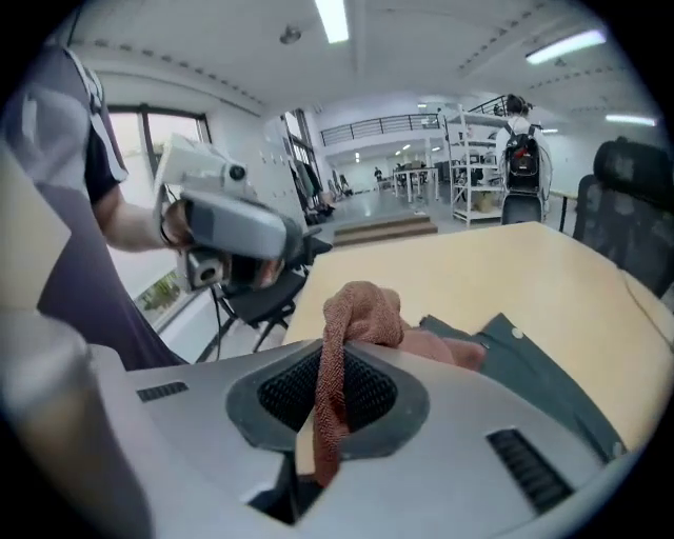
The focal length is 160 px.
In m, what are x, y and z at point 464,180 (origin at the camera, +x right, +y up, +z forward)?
(2.457, 1.581, 2.243)

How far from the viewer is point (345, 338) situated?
9.7 cm

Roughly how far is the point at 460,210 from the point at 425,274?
3.435 metres

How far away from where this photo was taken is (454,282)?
29.4 centimetres

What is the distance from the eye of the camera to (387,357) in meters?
0.075

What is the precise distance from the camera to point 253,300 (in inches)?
43.35

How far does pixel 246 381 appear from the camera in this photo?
54mm

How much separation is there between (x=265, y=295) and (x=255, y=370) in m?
1.170

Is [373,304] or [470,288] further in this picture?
[470,288]

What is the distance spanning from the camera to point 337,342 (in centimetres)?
9.4

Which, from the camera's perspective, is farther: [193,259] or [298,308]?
[298,308]

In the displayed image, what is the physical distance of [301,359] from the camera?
3.08 inches

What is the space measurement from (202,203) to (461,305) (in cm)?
37.2

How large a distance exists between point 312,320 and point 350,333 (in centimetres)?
23.5

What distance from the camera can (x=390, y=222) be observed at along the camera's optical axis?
2.789m

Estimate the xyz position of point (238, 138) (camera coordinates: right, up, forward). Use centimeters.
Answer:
(-154.2, 208.8, 196.8)
